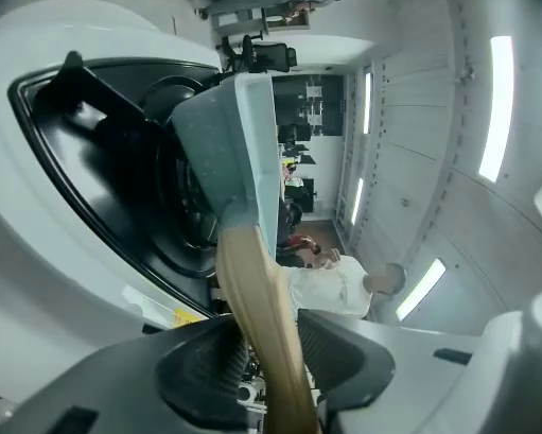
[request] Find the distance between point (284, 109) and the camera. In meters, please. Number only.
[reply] 4.21
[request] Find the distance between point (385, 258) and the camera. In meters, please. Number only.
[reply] 2.92
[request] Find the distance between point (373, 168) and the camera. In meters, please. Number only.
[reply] 3.34
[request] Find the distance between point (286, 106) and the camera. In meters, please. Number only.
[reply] 4.15
